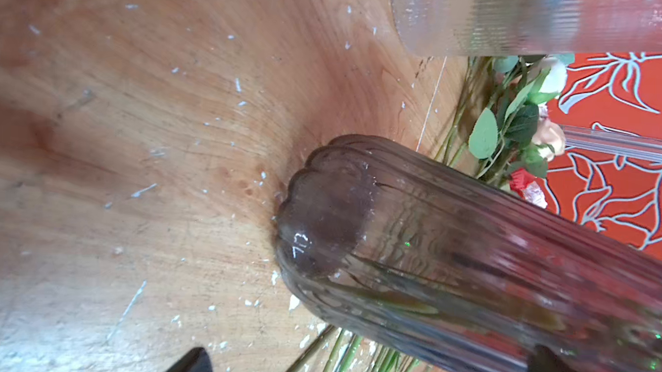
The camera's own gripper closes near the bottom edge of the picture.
Relative to the end effector, the brown-tinted ribbed vase at pixel column 420, row 257 falls on the right.
Moving straight along its axis, the tool tip reaches the level of the brown-tinted ribbed vase at pixel column 420, row 257 after two inches.
